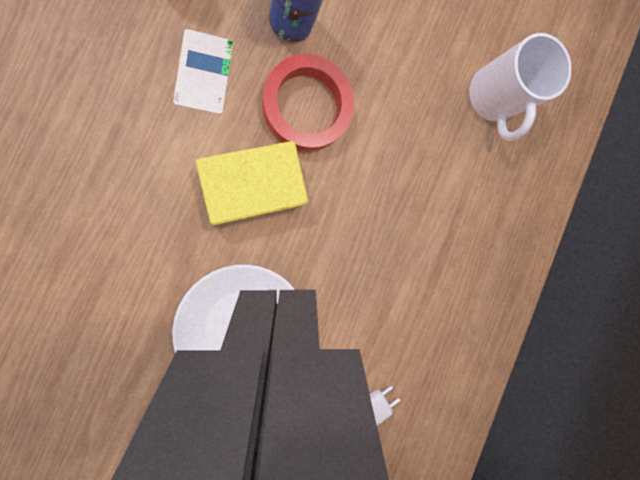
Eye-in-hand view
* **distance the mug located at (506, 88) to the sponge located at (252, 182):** 12.3 inches
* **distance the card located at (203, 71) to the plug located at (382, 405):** 17.5 inches
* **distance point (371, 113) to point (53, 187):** 14.6 inches
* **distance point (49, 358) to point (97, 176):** 7.9 inches
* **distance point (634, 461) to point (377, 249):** 14.6 inches
